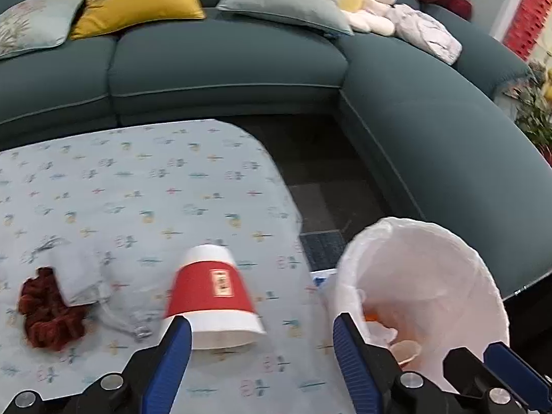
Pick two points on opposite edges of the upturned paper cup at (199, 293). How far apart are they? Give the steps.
True span ≈ 8.9 cm
Opposite edges: (184, 257), (223, 349)
Span in the image = √((223 - 184)² + (349 - 257)²) = 100 px
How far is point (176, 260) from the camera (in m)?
0.31
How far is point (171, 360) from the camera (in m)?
0.10
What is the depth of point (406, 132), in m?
0.66
